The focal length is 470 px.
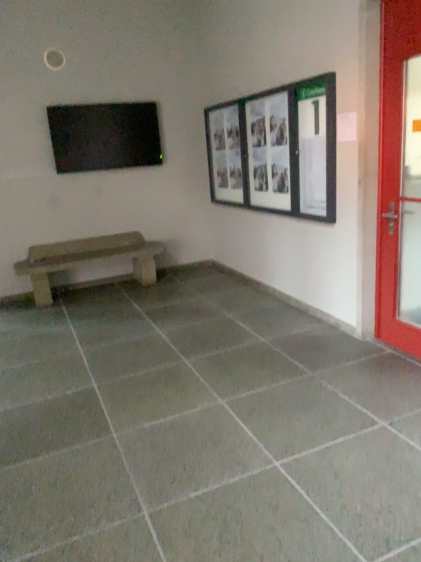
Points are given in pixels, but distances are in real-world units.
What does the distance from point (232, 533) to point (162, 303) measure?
3153 millimetres

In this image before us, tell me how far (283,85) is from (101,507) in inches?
139

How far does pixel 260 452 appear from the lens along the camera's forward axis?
2455 millimetres

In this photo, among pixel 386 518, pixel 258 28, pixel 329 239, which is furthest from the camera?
pixel 258 28

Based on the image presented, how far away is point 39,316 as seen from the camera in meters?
4.86

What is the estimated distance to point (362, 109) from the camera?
3.24m

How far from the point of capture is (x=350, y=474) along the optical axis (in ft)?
7.32

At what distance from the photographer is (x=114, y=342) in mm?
4043

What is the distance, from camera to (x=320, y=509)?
2.05 metres

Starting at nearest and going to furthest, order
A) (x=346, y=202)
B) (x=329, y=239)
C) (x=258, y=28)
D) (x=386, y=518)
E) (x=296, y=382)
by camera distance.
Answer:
(x=386, y=518) → (x=296, y=382) → (x=346, y=202) → (x=329, y=239) → (x=258, y=28)

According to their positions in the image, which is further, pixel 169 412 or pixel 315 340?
pixel 315 340

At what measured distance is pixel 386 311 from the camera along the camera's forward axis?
350 cm

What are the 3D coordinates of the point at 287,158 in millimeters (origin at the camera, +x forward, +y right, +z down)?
(4250, 708, -1063)

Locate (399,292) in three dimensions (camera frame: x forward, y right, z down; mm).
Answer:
(3369, 1369, 124)

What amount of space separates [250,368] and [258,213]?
6.61 ft

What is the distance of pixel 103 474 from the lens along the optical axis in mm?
2385

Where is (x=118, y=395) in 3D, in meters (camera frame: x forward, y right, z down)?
(3.15, -0.62, 0.81)

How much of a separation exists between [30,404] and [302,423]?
180 cm

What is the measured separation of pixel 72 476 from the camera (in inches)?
94.1

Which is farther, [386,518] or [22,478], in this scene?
[22,478]

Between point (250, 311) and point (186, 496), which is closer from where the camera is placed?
point (186, 496)

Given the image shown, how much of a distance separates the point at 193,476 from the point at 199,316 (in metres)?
2.24

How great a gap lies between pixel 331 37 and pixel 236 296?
255cm
